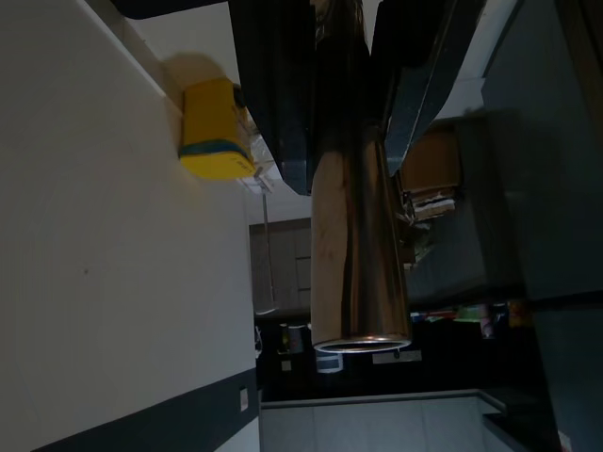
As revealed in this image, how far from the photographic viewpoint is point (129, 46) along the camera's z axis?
1.00 meters

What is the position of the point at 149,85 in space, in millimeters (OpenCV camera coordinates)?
(-457, -439, 1106)

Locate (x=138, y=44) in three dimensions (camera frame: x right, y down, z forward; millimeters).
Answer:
(-466, -532, 1046)

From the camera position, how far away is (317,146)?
7.5 centimetres

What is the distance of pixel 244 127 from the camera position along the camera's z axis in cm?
134.7

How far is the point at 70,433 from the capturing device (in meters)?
0.69

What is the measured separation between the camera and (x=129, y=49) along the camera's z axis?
1003mm

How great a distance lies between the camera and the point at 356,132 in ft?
0.23

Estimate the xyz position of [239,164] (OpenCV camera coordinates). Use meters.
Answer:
(-0.212, -0.230, 1.271)

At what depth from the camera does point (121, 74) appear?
0.97 metres

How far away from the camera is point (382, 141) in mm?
76

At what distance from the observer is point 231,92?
4.183ft

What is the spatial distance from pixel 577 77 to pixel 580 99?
5.4cm
